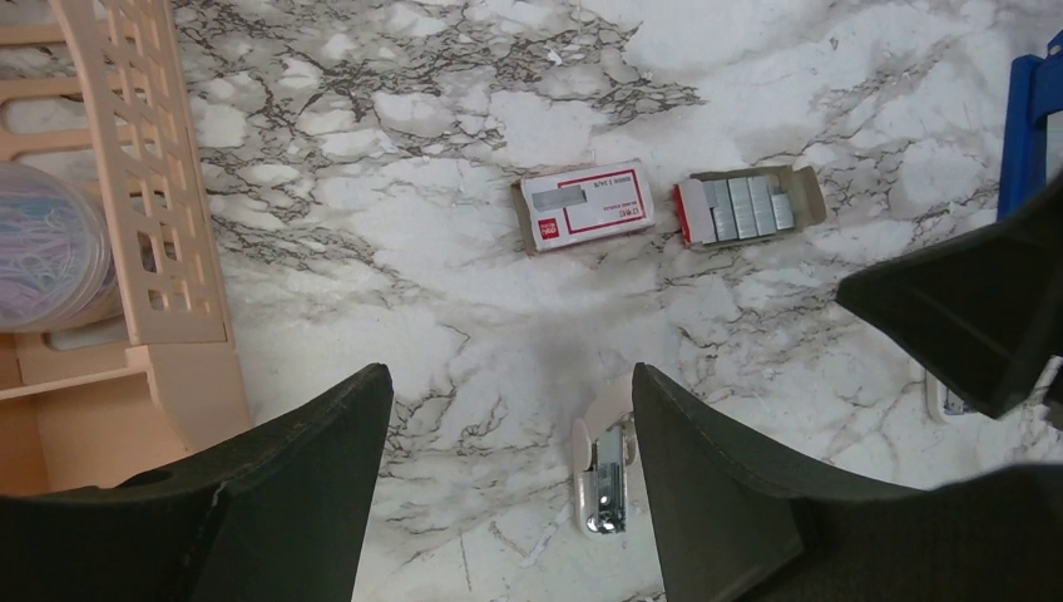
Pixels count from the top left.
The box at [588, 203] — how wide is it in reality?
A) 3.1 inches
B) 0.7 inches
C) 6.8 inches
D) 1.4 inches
D

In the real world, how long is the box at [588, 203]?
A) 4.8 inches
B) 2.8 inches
B

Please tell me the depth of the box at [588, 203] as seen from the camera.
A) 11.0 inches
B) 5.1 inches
A

